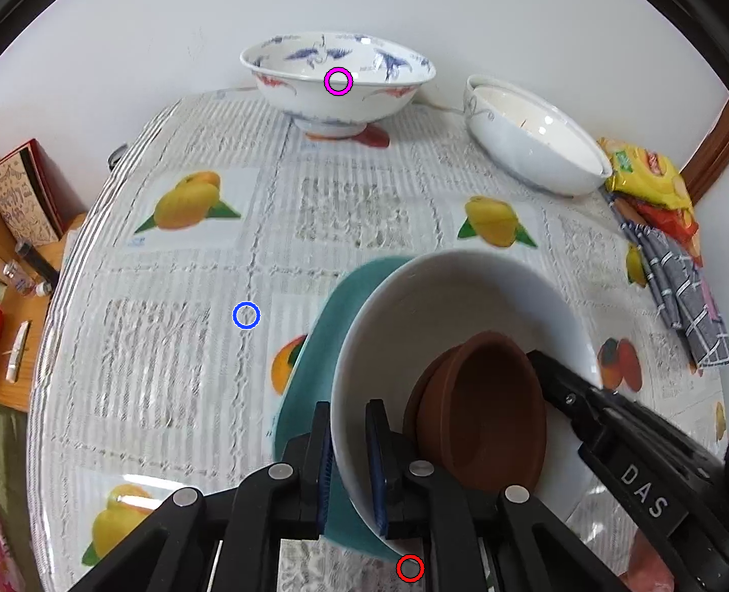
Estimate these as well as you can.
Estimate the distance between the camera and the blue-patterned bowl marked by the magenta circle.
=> About 185 mm from the camera.
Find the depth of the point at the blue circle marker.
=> It's about 171 mm away.
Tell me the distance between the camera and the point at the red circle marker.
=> Its depth is about 116 mm.
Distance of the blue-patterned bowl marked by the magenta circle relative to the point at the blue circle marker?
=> It's about 174 mm.
